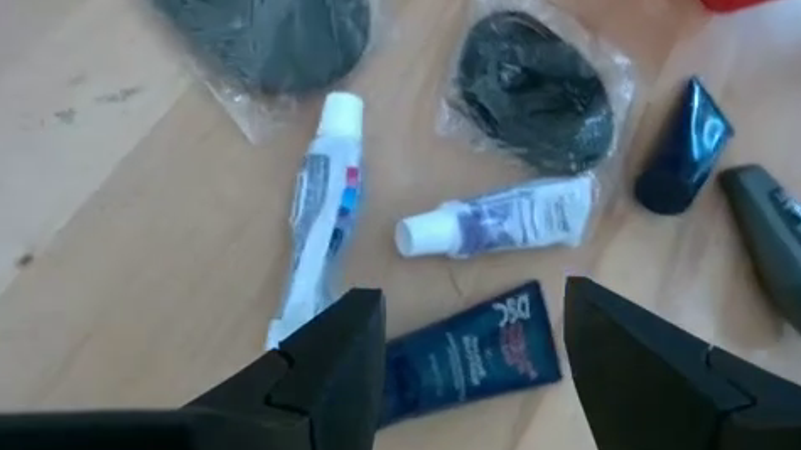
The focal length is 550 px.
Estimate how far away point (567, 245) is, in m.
0.266
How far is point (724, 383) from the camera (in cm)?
6.4
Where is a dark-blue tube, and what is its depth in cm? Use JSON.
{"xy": [466, 358], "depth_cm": 20.8}
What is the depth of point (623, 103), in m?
0.305
